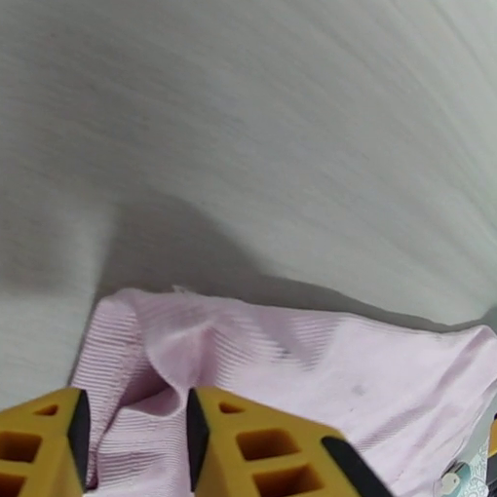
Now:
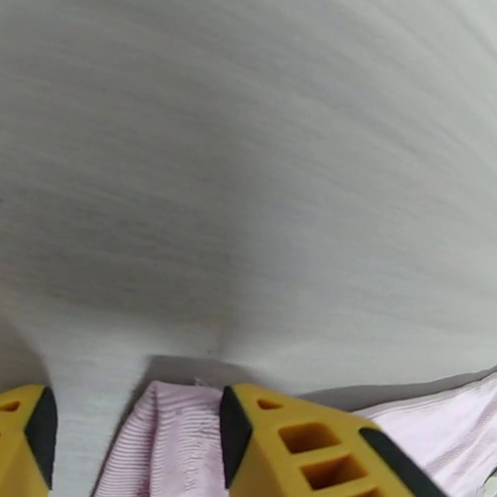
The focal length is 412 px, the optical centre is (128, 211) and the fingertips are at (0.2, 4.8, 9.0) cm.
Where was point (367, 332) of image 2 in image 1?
[337, 226]
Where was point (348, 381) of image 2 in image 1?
[322, 279]
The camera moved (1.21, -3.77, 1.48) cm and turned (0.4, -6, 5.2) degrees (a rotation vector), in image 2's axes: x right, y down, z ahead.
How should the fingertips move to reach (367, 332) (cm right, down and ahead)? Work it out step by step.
In image 1: (337, 226)
Lens distortion: too large to triangulate
Depth by eye ~ 10.3 cm
Right of the camera ~ 7.2 cm
Down from the camera ~ 3.7 cm
From the fingertips = (right, down, depth) - fingertips = (7.2, 3.7, 10.3) - (0.2, 4.8, 9.0) = (7.0, -1.1, 1.3) cm
Would closing now pinch that exact spot? no
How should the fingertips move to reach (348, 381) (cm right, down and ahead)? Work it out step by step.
In image 1: (322, 279)
Lens distortion: too large to triangulate
Depth by eye ~ 10.7 cm
Right of the camera ~ 7.0 cm
Down from the camera ~ 5.4 cm
From the fingertips = (right, down, depth) - fingertips = (7.0, 5.4, 10.7) - (0.2, 4.8, 9.0) = (6.8, 0.6, 1.7) cm
Would closing now pinch that exact spot? no
